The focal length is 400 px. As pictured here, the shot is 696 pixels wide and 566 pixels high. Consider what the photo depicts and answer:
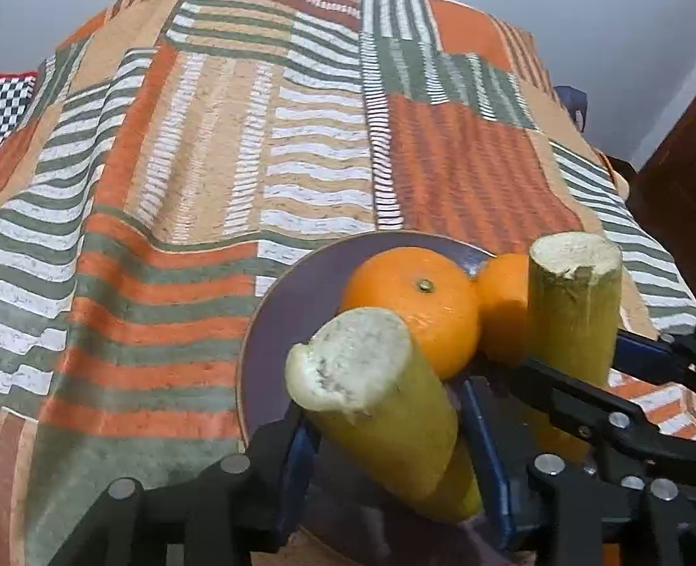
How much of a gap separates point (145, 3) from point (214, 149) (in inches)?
9.29

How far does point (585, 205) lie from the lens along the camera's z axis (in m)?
0.331

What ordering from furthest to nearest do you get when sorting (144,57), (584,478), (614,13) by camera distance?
(614,13) > (144,57) > (584,478)

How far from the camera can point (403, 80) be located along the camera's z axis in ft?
1.171

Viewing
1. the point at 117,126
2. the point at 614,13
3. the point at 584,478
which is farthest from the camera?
the point at 614,13

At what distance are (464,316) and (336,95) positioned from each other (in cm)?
25.3

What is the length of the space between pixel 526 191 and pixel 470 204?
75mm

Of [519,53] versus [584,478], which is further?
[519,53]

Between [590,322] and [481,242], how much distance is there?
0.494ft

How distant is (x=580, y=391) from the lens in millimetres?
113

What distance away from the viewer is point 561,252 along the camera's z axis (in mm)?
124

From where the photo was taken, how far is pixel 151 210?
0.212 m

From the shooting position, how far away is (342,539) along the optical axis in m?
0.132

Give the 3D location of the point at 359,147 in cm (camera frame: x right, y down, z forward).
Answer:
(0.7, -10.5, 29.4)

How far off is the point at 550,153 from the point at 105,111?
0.424m

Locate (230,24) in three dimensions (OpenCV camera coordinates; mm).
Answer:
(-120, -245, 309)

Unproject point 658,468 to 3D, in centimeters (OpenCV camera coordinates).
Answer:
(8.7, 5.4, 7.8)

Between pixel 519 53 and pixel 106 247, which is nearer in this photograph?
pixel 106 247

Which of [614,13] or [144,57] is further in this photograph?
[614,13]

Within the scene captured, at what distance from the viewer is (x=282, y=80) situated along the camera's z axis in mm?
313

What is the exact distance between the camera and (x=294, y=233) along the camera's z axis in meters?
0.235

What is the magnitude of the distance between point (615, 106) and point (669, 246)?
78.4cm

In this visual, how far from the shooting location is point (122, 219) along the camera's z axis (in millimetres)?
190
